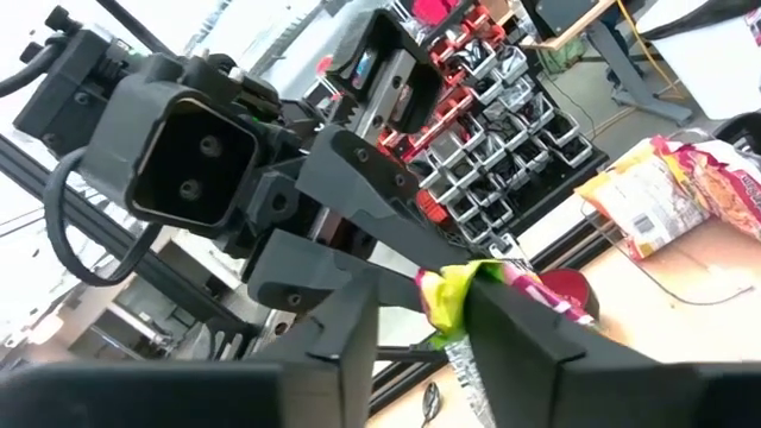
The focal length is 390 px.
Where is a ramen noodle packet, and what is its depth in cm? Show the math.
Position in the image: (635, 194)
Edges: (612, 166), (672, 240)
Span in the image = sqrt((672 - 612)^2 + (240 - 166)^2) = 95 px
Actual span ≈ 11.9 cm
Depth = focal length * actual span / span in the image = 390 * 11.9 / 95 = 48.9 cm
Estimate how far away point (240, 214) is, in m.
0.164
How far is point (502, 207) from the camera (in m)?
2.223
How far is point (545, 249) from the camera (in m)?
0.660
